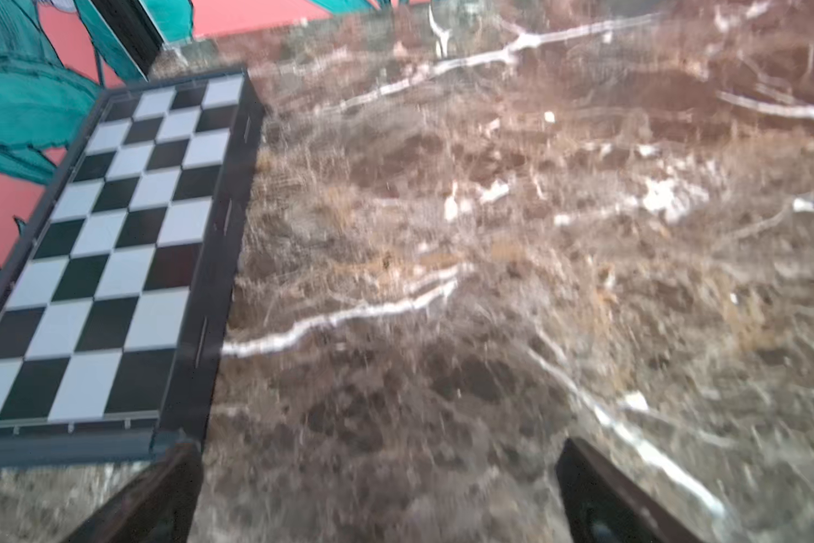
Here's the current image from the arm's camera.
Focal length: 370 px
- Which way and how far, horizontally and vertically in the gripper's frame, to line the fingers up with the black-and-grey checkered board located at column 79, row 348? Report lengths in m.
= left: 0.143, down: 0.032
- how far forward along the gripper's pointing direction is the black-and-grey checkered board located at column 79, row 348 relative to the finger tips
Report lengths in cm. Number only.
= 7.8
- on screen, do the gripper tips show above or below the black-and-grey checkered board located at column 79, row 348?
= below
